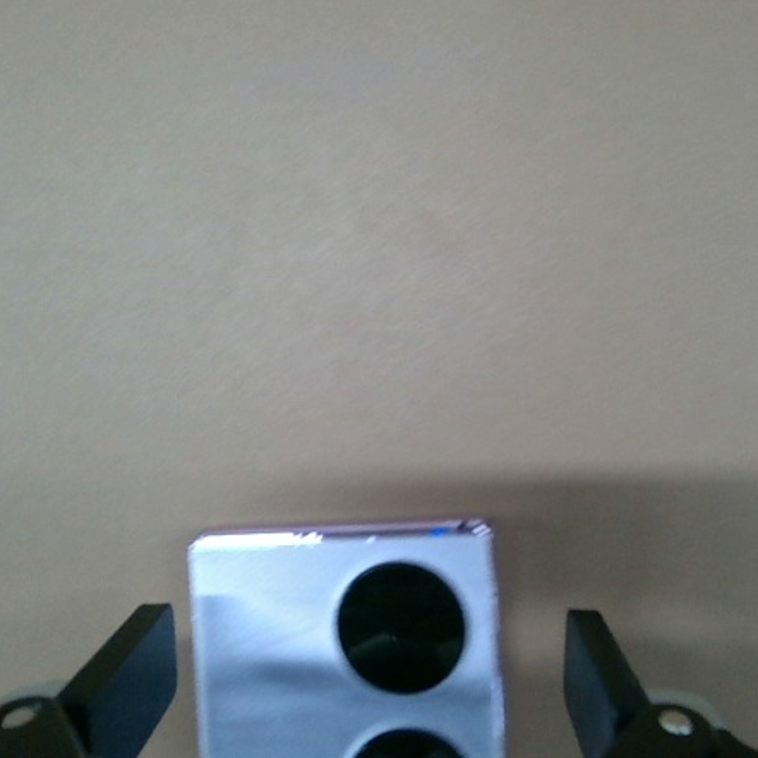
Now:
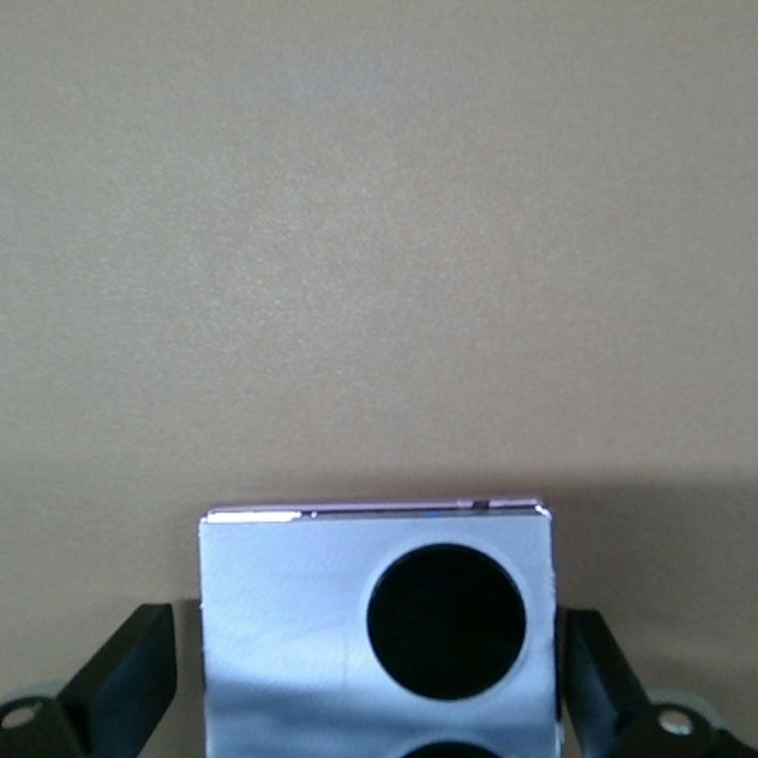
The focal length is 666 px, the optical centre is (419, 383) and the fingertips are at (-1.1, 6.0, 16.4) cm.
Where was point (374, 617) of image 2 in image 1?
[342, 623]
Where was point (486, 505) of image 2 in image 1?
[435, 527]
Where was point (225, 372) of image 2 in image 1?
[218, 386]
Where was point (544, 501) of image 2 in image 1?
[490, 521]
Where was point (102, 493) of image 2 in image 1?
[100, 498]
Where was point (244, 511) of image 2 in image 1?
[230, 535]
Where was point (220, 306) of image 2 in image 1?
[213, 320]
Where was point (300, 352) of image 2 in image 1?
[290, 365]
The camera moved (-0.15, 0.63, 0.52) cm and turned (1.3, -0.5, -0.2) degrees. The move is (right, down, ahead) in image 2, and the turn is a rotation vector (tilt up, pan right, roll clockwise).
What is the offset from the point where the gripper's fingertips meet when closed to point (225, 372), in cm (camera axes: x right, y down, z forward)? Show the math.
Match in image 1: (218, 386)
Lens distortion: small
With the camera's turn undone = (218, 386) rotated by (-1.3, 0.5, 0.2) degrees = (224, 400)
Parallax in y = 400 - 372 = 28 px
Pixels from centre = 400 - 383 = 17 px
Depth = (focal length * move down - pixels from centre * move ahead) / parallax = (666 * 0.63 - 17 * 0.52) / 28 = (419.58 - 8.84) / 28 = 410.74 / 28 = 14.7 cm
Right of the camera = (x - centre x) * depth / focal length = (225 - 419) * 14.7 / 666 = -4.3 cm
Down from the camera = (y - centre y) * depth / focal length = (372 - 383) * 14.7 / 666 = -0.2 cm
From the fingertips = (right, down, depth) - fingertips = (-4.3, -0.2, 14.7) - (-1.1, 6.0, 16.4) = (-3.2, -6.2, -1.7) cm
Between the fingers? no
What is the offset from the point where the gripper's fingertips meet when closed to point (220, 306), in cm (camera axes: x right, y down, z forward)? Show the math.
Match in image 1: (213, 320)
Lens distortion: small
With the camera's turn undone = (213, 320) rotated by (-1.3, 0.5, 0.2) degrees = (220, 335)
Parallax in y = 335 - 306 = 29 px
Pixels from centre = 335 - 383 = -48 px
Depth = (focal length * move down - pixels from centre * move ahead) / parallax = (666 * 0.63 - (-48) * 0.52) / 29 = (419.58 - (-24.96)) / 29 = 444.54 / 29 = 15.3 cm
Right of the camera = (x - centre x) * depth / focal length = (220 - 419) * 15.3 / 666 = -4.6 cm
Down from the camera = (y - centre y) * depth / focal length = (306 - 383) * 15.3 / 666 = -1.8 cm
From the fingertips = (right, down, depth) - fingertips = (-4.6, -1.8, 15.3) - (-1.1, 6.0, 16.4) = (-3.5, -7.8, -1.1) cm
Between the fingers? no
